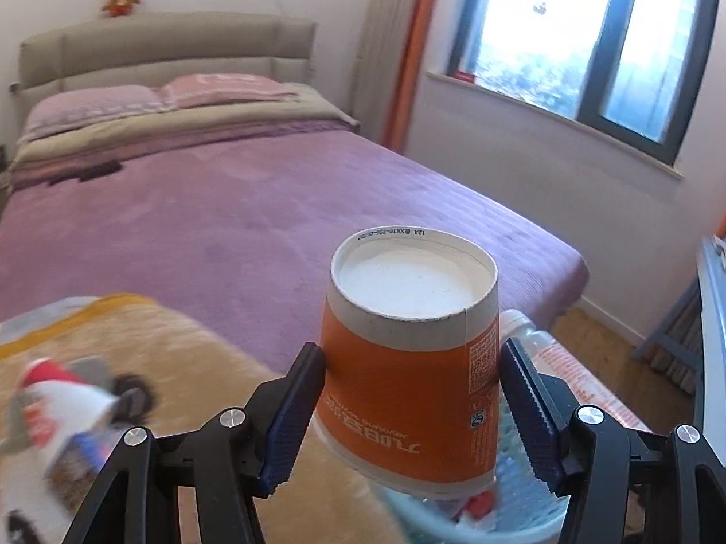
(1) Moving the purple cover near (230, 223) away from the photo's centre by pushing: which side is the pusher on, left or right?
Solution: Right.
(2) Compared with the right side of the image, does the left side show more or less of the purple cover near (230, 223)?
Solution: More.
